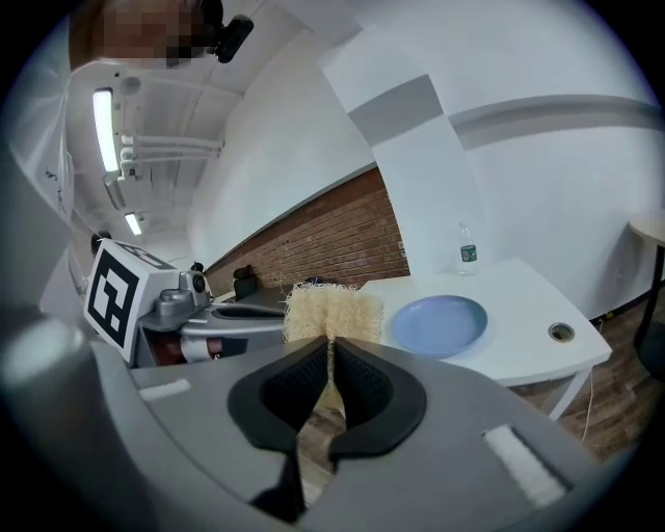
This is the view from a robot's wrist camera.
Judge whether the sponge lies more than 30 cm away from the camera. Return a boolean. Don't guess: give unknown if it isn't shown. false
